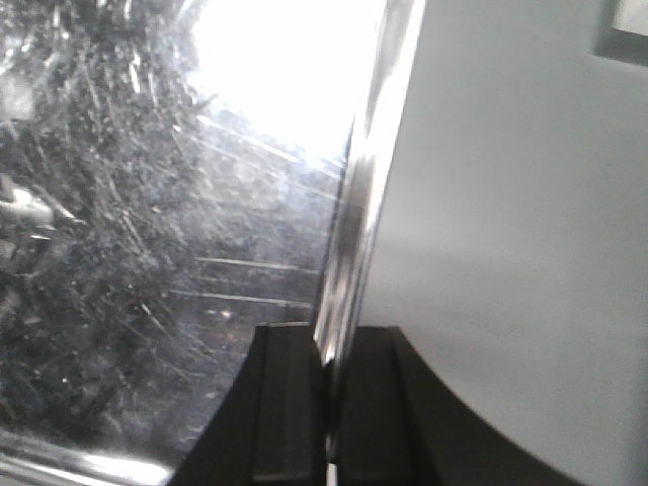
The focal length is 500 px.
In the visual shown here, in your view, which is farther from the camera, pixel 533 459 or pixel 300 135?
pixel 300 135

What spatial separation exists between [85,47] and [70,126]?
3.0 centimetres

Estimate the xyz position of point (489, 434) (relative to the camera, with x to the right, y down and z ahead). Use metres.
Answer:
(0.022, 0.028, 0.068)

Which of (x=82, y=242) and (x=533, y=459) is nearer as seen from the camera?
(x=533, y=459)

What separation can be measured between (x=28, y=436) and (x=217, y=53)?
16.4cm

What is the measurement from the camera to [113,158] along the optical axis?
0.186 m

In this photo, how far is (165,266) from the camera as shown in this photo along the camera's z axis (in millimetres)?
189

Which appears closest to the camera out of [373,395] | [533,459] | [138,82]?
[533,459]

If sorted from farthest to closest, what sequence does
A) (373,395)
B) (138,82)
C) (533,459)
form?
(138,82) > (373,395) > (533,459)

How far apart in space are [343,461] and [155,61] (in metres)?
0.161

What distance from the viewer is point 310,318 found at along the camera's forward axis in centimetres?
18.9

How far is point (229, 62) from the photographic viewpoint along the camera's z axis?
195 mm

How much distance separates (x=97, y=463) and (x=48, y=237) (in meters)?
0.088

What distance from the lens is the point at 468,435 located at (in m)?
0.067

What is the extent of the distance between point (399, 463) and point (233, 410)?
26mm

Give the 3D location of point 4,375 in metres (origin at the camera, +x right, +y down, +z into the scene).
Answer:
(-0.121, 0.057, 0.190)

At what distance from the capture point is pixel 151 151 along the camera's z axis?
187 mm

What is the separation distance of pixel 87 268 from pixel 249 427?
0.139 m

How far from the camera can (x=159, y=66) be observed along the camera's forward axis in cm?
18.5

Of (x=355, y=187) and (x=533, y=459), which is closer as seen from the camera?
(x=533, y=459)

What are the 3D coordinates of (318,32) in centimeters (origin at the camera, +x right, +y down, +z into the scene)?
(-0.2, -7.6, 19.8)

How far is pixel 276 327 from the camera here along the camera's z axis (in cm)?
10.5

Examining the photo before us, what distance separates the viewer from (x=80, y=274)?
0.189 m
